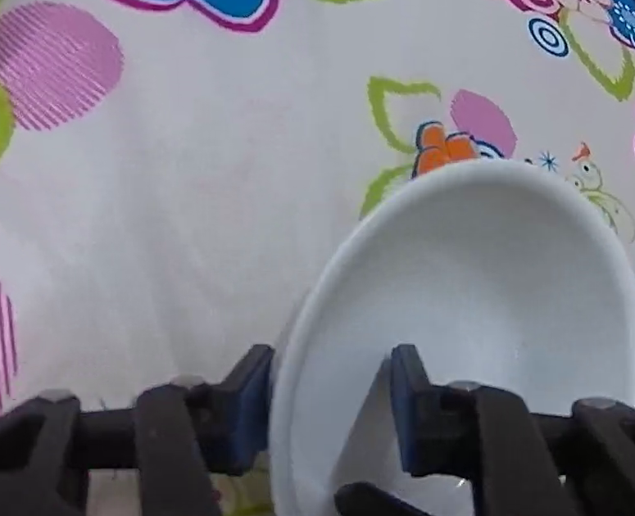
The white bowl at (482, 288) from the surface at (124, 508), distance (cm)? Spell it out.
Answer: Eleven centimetres
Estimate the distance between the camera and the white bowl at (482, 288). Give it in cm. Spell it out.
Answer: Fifteen centimetres
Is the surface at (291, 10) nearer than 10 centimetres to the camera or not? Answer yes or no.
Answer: No
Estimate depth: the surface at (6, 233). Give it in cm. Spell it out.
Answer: Sixteen centimetres
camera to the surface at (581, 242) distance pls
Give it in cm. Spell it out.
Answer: Fourteen centimetres
